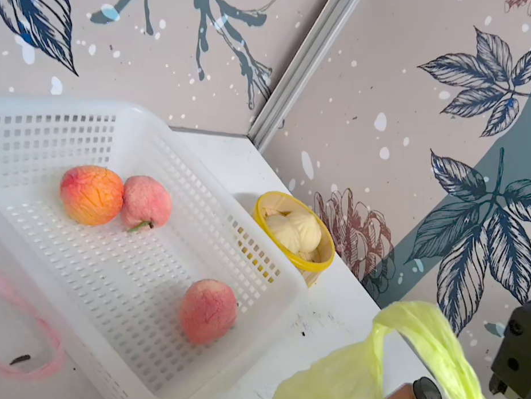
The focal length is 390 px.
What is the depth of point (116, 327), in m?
0.415
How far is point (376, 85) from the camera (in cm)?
81.2
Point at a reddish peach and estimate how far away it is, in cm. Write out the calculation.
Position in the image: (147, 201)
Endpoints: (147, 176), (147, 225)
Size in pixels = 225 − 176 = 49 px
True size ≈ 5.9 cm
Depth = focal length × true size ÷ size in pixels = 390 × 5.9 ÷ 49 = 47.0 cm
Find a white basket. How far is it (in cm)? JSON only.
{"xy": [106, 280], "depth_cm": 44.0}
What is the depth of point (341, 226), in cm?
90.8
